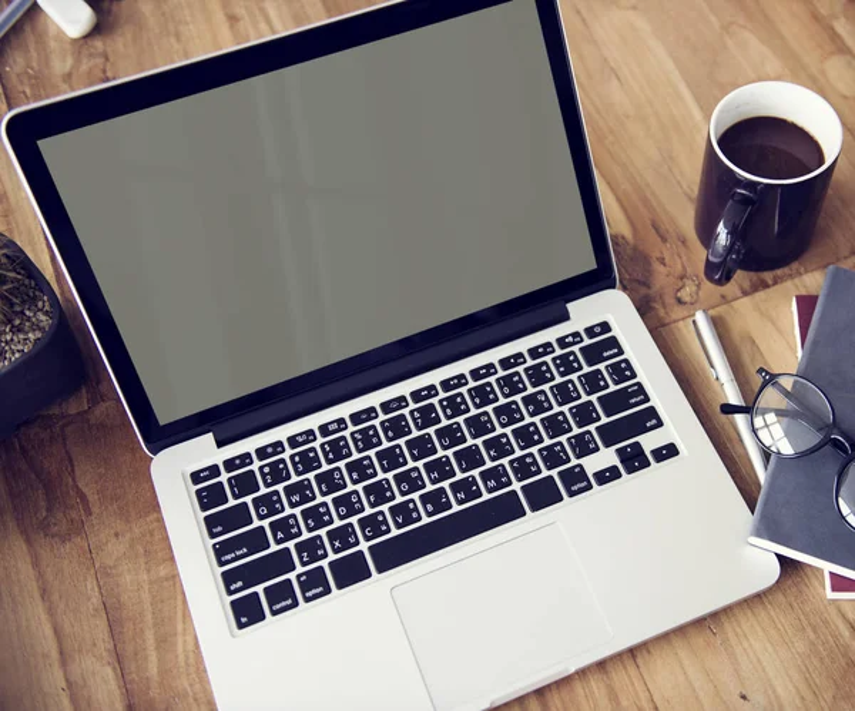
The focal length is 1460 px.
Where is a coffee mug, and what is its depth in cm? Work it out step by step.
Location: (764, 177)
Endpoints: (726, 282), (795, 84)
Size in pixels = √((795 - 726)² + (282 - 84)²) = 210 px
Actual size ≈ 12.6 cm
Depth = focal length × actual size / size in pixels = 1460 × 12.6 / 210 = 87.6 cm
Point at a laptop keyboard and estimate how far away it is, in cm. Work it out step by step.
Location: (423, 470)
Endpoints: (214, 552), (641, 385)
Size in pixels = √((641 - 214)² + (552 - 385)²) = 458 px
Actual size ≈ 26.5 cm
Depth = focal length × actual size / size in pixels = 1460 × 26.5 / 458 = 84.5 cm
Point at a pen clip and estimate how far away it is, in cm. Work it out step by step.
Location: (704, 349)
Endpoints: (693, 318), (718, 381)
Size in pixels = √((718 - 693)² + (381 - 318)²) = 68 px
Actual size ≈ 4.2 cm
Depth = focal length × actual size / size in pixels = 1460 × 4.2 / 68 = 90.2 cm
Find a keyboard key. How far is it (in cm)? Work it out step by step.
Location: (446, 532)
Endpoints: (374, 560), (520, 502)
Size in pixels = √((520 - 374)² + (560 - 502)²) = 157 px
Actual size ≈ 9.0 cm
Depth = focal length × actual size / size in pixels = 1460 × 9.0 / 157 = 83.7 cm
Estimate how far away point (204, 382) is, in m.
0.84
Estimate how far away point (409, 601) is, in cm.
81.7
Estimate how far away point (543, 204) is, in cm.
85.1
